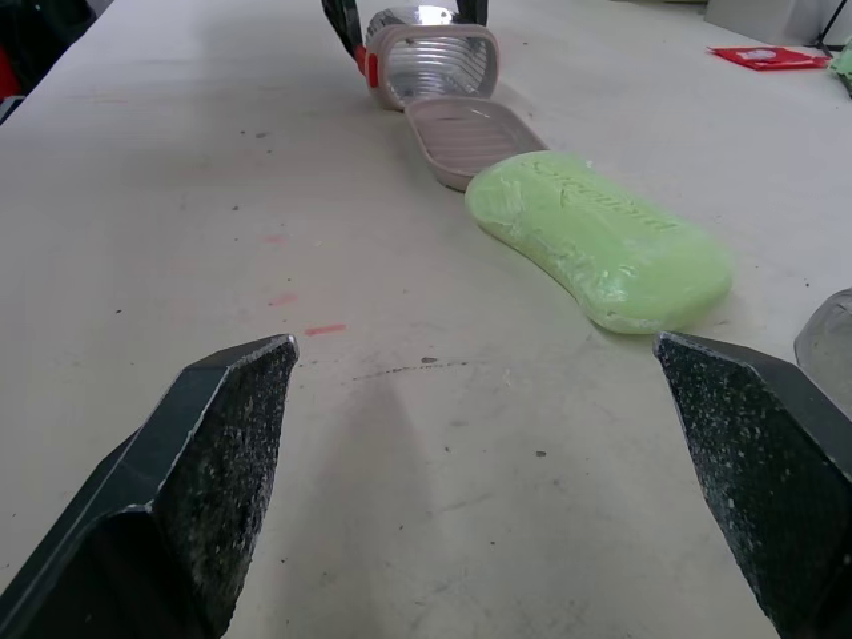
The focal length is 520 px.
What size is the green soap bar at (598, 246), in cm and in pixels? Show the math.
Physical size ≈ 8.9 cm
Edge pixels: (477, 176), (706, 309)
Size in the image = √((706 − 477)² + (309 − 176)²) = 265 px
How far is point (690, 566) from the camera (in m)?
0.098
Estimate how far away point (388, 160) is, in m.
0.240
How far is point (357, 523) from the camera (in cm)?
10.2
